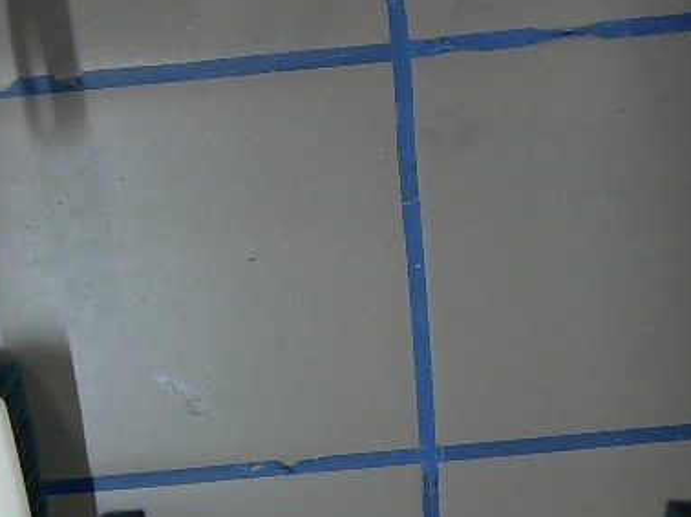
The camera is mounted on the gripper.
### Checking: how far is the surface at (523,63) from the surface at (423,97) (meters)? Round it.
approx. 0.06 meters

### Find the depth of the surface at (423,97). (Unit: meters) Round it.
approx. 0.47 meters

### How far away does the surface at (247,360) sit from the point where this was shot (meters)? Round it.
approx. 0.50 meters

